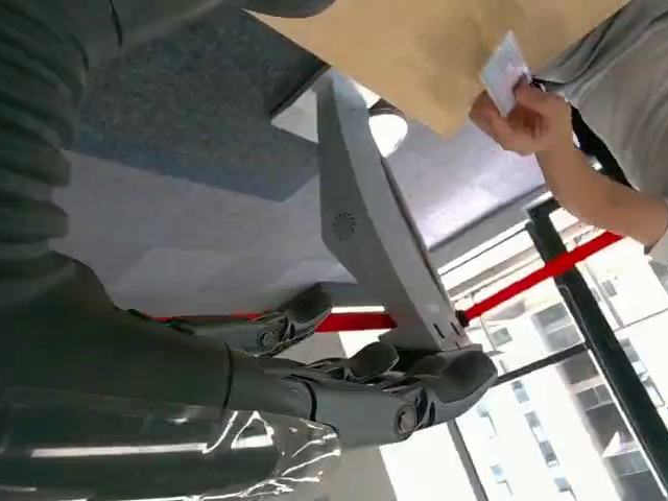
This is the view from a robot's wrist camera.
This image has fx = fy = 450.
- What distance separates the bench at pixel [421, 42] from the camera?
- 0.47 metres
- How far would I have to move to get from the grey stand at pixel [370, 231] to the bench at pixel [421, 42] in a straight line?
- 0.88 metres
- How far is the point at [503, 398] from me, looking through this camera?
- 3.55 metres
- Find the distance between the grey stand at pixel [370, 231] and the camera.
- 1.34 metres
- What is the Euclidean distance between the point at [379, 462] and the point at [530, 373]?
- 1.41 metres
